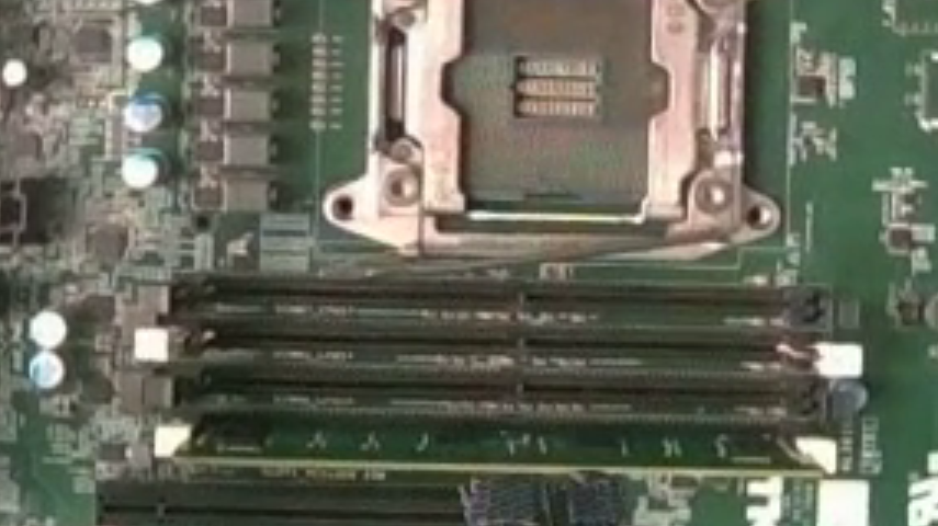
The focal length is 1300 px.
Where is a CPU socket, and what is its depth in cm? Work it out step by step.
Position in the image: (554, 60)
Edges: (370, 90), (742, 90)
Size in the image = 742 − 370 = 372 px
Actual size ≈ 8.4 cm
Depth = focal length × actual size ÷ size in the image = 1300 × 8.4 ÷ 372 = 29.4 cm
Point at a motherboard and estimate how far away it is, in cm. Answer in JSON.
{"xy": [445, 93], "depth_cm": 29.4}
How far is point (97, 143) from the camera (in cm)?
29.7
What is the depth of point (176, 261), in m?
0.296
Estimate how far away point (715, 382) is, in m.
0.292
